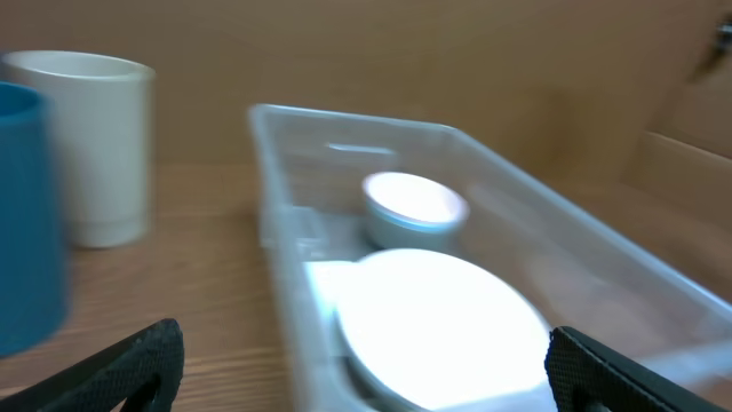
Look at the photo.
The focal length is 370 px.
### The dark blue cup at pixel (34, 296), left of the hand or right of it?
left

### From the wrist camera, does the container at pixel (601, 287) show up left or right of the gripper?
right

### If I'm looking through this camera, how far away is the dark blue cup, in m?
0.247 m

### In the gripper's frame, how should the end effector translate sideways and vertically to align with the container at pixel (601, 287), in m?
0.200 m right / 0.128 m down

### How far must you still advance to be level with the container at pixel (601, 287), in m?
0.182 m

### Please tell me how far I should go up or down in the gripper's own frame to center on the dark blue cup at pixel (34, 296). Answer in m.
0.090 m down

